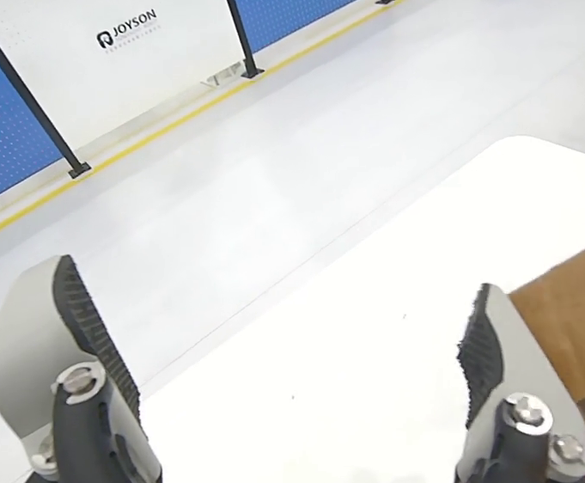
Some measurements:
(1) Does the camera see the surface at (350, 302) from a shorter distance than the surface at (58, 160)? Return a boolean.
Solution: True
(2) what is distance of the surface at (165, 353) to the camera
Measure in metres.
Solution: Approx. 1.49 m
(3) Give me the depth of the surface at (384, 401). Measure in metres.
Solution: Approx. 0.46 m
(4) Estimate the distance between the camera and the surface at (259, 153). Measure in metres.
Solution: Approx. 2.33 m
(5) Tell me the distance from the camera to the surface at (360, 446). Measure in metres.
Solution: Approx. 0.43 m
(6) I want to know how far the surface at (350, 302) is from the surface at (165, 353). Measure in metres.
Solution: Approx. 1.12 m
